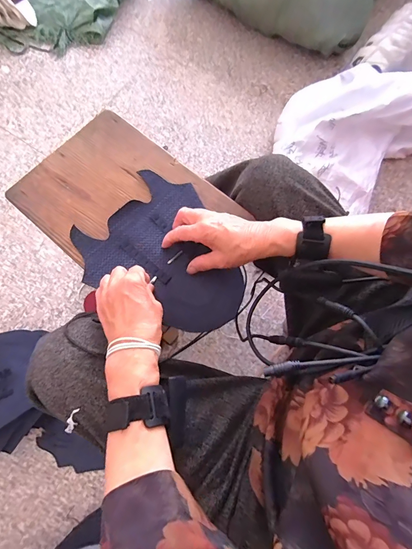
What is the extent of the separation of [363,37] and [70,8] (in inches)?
42.91

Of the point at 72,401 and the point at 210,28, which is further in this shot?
the point at 210,28

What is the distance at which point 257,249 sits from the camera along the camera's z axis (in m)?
0.374

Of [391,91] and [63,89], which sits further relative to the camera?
[63,89]

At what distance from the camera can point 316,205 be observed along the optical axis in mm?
430

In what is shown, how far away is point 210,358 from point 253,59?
3.387ft

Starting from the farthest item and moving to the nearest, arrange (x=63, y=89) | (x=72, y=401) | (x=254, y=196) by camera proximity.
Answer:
(x=63, y=89) → (x=254, y=196) → (x=72, y=401)

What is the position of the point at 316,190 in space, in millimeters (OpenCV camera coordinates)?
(155, -121, 443)

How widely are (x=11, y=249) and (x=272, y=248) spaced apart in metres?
0.782

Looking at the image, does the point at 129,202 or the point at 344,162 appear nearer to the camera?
the point at 129,202

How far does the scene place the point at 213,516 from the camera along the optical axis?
35.8 centimetres

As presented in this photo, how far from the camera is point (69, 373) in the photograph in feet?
1.161

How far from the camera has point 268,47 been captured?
1093 millimetres

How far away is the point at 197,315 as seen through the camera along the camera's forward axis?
0.428 metres

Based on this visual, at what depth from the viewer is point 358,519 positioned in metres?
0.192

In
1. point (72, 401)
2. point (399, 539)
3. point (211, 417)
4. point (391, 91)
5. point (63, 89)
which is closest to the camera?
point (399, 539)

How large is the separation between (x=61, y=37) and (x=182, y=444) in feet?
4.375

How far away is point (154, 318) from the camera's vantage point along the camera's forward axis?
34.6 centimetres

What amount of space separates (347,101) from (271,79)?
34.5 cm

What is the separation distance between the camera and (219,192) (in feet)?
1.578

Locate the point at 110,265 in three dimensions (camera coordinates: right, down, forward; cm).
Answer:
(-13.9, -1.4, 44.1)

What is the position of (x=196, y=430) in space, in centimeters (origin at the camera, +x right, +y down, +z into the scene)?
(-1.3, 18.4, 38.3)

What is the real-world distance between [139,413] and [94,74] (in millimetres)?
1158
